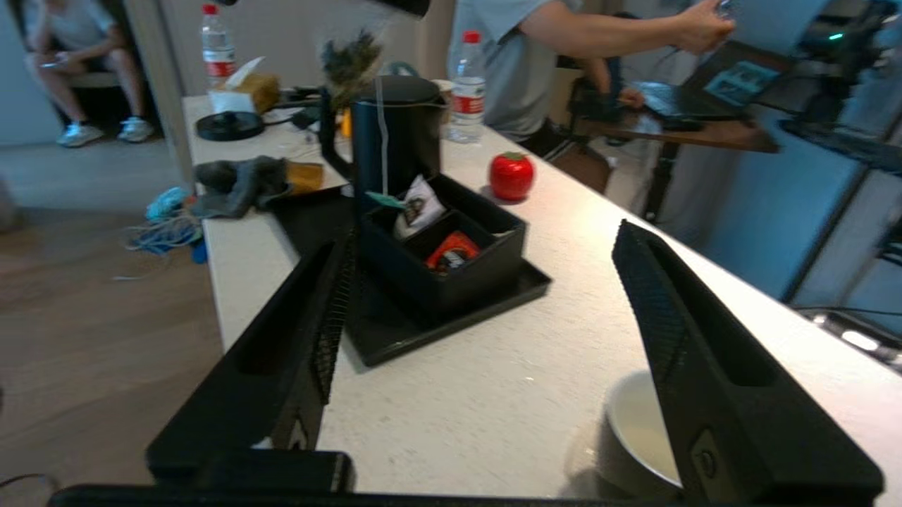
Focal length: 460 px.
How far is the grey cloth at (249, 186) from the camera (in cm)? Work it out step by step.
Actual span ≈ 13.0 cm
Opposite edges: (206, 191), (286, 183)
Span in the image = √((286 - 206)² + (191 - 183)²) = 80 px
Distance from the camera = focal length · actual span / span in the image = 460 · 13.0 / 80 = 74.8 cm
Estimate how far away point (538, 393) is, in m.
0.424
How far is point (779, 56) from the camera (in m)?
1.286
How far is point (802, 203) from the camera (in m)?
1.422
